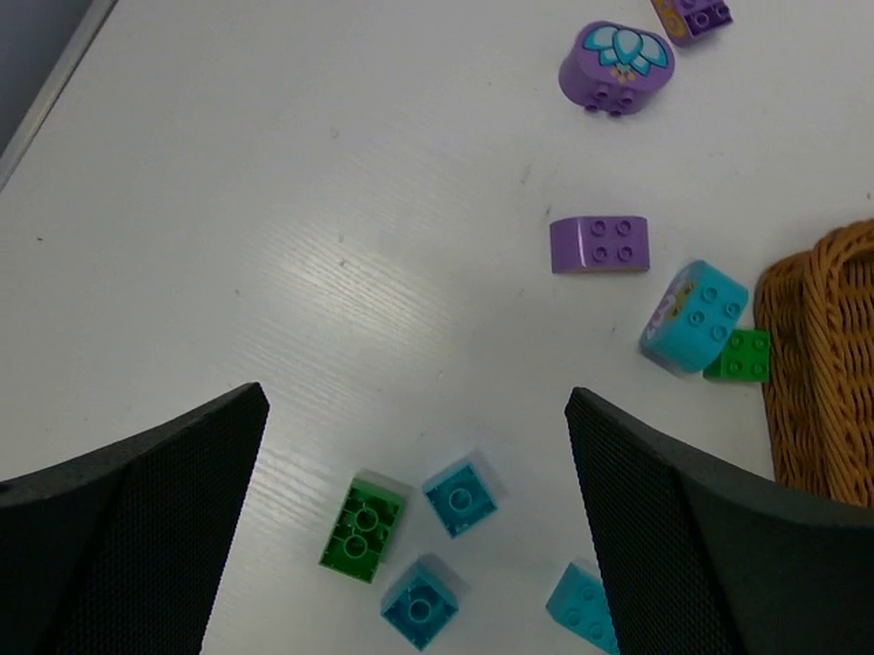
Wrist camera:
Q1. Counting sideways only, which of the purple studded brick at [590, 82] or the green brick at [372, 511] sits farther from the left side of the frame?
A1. The purple studded brick.

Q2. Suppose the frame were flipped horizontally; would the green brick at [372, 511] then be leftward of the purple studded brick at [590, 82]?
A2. No.

